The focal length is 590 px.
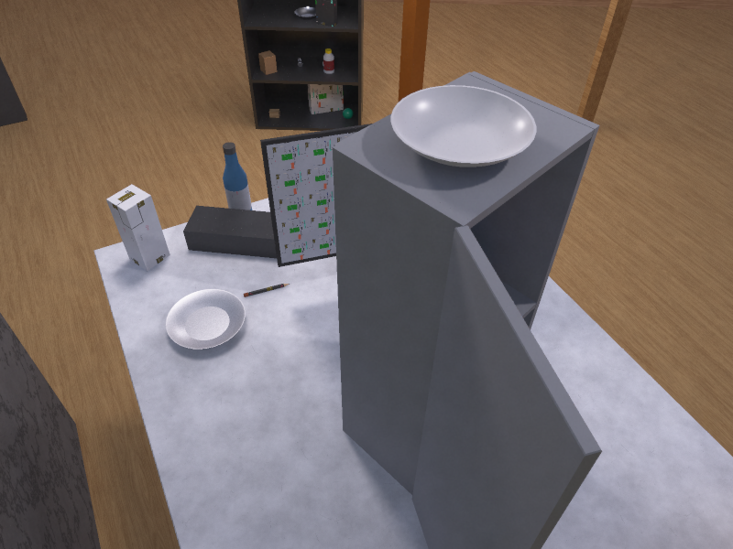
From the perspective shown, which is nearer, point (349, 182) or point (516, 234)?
point (349, 182)

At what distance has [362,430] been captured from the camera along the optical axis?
107.0cm

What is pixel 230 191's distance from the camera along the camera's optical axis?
1480 mm

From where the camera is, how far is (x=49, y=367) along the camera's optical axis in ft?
6.706

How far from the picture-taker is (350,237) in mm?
751

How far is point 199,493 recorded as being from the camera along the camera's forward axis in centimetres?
105.5

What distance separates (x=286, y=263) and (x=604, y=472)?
2.512ft

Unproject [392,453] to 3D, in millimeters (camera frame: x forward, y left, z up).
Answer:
(1022, -46, -312)

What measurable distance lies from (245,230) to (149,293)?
0.270 metres

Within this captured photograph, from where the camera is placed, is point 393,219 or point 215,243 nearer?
point 393,219

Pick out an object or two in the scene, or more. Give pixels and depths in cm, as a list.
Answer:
- bowl (463,125): 70.5 cm
- bottle (235,180): 145.8 cm
- box (230,231): 144.5 cm

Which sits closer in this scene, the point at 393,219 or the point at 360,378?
the point at 393,219

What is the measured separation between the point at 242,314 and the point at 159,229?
0.308 meters

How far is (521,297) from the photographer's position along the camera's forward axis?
0.947 meters

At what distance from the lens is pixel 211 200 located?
269.0 centimetres

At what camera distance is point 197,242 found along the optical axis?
1.467 m

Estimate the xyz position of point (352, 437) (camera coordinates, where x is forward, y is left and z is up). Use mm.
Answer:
(1128, 27, -315)

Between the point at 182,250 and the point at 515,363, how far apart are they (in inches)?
45.85
